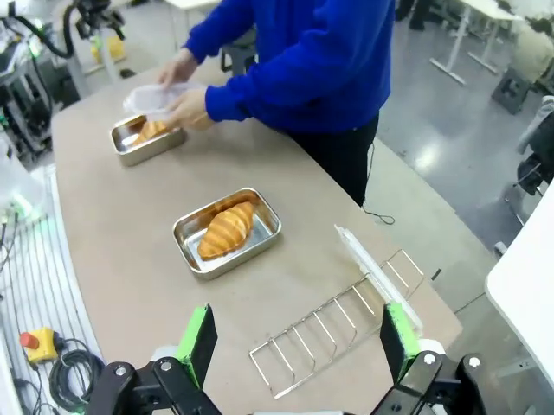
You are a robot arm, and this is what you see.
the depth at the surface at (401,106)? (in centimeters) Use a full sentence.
The distance from the camera to the surface at (401,106) is 232.7 centimeters.
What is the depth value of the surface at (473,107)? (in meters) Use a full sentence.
The distance from the camera to the surface at (473,107) is 2.435 meters.
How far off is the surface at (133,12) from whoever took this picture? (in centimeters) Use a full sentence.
The depth of the surface at (133,12) is 366.2 centimeters.
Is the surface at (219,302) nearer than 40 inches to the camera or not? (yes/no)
Yes.
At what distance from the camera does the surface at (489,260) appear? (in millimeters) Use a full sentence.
The surface at (489,260) is at a depth of 1552 millimeters.
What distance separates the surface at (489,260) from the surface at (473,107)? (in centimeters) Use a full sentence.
The distance separating the surface at (489,260) and the surface at (473,107) is roughly 167.1 centimeters.
